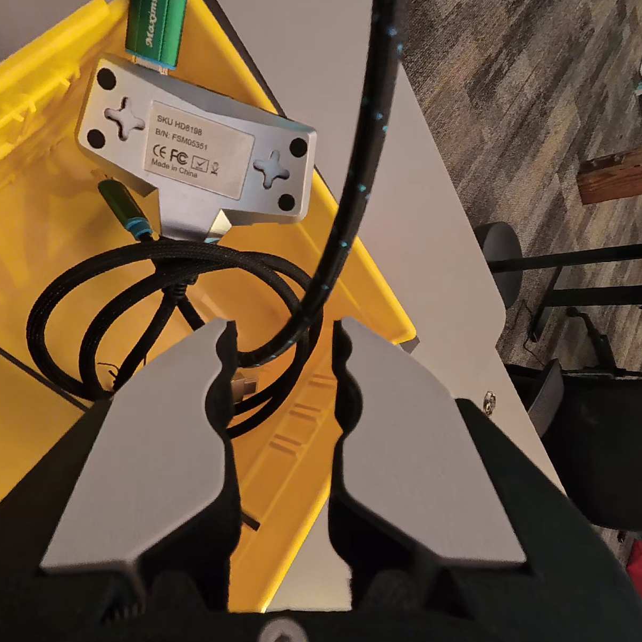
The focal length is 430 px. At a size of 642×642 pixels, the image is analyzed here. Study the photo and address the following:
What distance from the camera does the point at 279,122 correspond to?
17.8 centimetres

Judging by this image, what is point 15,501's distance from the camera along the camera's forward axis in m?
0.066

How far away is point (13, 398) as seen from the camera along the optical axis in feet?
0.675

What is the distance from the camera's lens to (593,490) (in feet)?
3.660

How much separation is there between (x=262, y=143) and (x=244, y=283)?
131 millimetres

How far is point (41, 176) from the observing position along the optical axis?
216 millimetres

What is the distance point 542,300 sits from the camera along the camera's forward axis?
2.341 meters

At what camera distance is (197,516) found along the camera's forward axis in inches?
2.59

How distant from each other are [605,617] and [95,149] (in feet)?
0.671

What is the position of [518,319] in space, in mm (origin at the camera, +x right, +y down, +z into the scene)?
(941, -2, 2163)

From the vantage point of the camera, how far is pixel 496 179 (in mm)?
2010

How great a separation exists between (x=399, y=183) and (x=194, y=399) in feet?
1.219

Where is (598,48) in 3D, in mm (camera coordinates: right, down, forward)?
(1633, -1620, 2817)

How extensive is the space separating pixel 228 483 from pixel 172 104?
15.4cm

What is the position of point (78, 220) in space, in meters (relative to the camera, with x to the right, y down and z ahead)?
(-0.134, -0.055, 0.228)

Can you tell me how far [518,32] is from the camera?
2127 millimetres
